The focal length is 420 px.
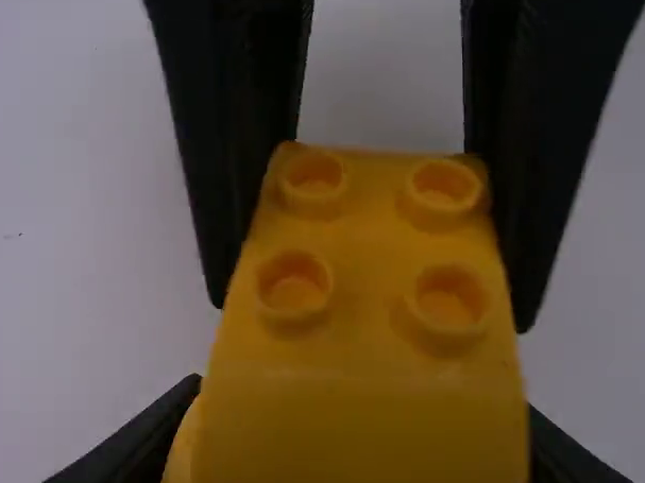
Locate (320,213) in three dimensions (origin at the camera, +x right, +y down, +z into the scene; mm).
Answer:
(0, -4, 54)

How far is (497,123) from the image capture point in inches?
2.86

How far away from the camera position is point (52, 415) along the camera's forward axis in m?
0.102

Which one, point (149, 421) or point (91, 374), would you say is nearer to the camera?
point (149, 421)

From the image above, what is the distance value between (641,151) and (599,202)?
37 mm

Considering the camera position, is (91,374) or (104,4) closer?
(91,374)

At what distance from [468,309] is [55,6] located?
0.278 meters

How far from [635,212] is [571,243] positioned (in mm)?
29

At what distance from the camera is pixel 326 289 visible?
4.6cm

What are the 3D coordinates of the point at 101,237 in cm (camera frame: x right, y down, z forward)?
(-7.1, -0.1, 13.4)

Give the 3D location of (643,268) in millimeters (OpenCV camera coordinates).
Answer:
(98, 8, 123)

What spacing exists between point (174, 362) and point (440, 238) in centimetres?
8.5

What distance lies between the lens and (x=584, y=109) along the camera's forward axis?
4.2cm

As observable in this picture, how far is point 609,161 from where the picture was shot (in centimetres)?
15.0

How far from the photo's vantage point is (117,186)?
5.81 inches

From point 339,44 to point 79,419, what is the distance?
18.4 centimetres

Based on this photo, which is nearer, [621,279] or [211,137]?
[211,137]

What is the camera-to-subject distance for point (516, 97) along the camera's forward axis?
4.6cm

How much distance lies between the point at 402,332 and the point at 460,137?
0.437 ft

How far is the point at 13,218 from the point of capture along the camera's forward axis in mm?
140

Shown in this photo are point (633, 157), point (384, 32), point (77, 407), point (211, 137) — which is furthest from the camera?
point (384, 32)

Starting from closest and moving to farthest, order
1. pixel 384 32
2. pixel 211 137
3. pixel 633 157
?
1. pixel 211 137
2. pixel 633 157
3. pixel 384 32

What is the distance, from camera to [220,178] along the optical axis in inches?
2.06
